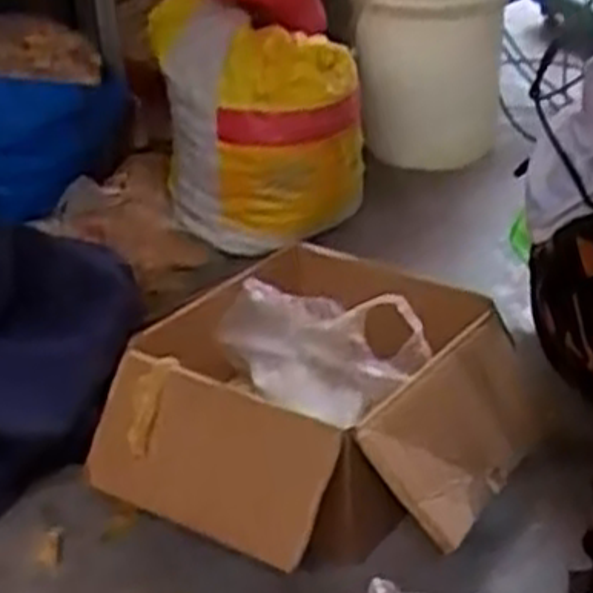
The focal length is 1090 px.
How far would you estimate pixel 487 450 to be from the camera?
1.155 meters

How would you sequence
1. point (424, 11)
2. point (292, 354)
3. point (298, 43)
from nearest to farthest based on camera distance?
point (292, 354) < point (298, 43) < point (424, 11)

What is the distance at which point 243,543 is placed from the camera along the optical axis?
3.648 ft

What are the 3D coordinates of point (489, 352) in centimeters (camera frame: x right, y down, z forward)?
(21.2, 6.2, 118.8)

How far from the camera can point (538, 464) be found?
1.201 meters

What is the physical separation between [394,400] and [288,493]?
14.3cm

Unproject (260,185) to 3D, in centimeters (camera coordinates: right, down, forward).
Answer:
(-5.6, -17.5, 171.7)

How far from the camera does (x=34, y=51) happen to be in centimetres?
179.2

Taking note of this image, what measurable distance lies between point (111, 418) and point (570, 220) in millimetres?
573

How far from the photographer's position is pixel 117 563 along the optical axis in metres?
1.205

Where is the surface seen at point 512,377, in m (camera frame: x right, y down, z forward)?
(0.241, 0.090, 1.201)

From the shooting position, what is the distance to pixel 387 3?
1745 mm

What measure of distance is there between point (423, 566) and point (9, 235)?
0.608 m

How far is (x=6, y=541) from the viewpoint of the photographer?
1.230 metres

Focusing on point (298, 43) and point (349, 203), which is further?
point (349, 203)

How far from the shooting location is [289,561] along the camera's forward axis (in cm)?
105.2

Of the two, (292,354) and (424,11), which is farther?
(424,11)

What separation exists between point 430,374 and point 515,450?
14.3 centimetres

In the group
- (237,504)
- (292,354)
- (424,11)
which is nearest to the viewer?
(237,504)

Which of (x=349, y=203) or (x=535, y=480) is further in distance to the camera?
(x=349, y=203)

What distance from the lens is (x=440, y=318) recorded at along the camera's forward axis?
124.8 centimetres

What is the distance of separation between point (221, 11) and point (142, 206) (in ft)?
1.495

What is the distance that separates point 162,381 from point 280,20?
2.275 ft
